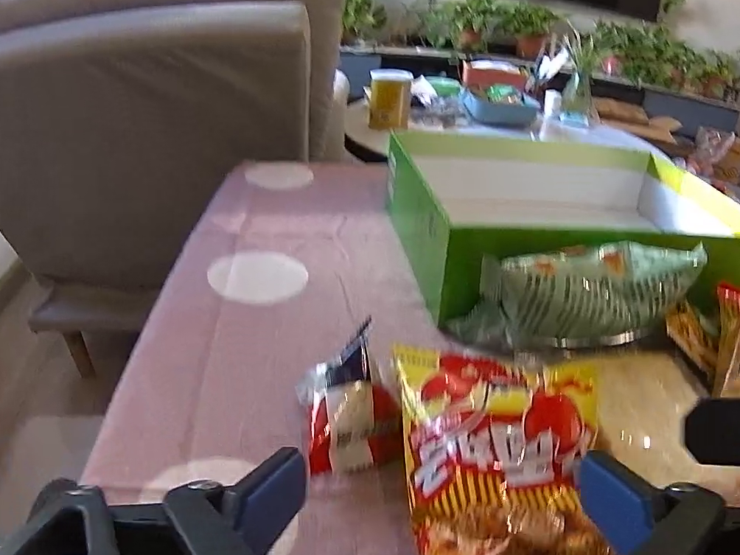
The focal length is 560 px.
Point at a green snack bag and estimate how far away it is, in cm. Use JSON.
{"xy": [587, 293], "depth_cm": 28.3}
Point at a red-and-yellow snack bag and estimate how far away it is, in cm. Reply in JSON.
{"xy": [499, 447], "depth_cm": 19.9}
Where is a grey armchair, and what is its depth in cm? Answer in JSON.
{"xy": [144, 130], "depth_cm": 57.3}
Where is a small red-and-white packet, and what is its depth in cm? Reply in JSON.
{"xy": [343, 417], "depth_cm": 23.0}
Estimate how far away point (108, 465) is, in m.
0.218
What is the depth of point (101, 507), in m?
0.081
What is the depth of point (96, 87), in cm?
50.2
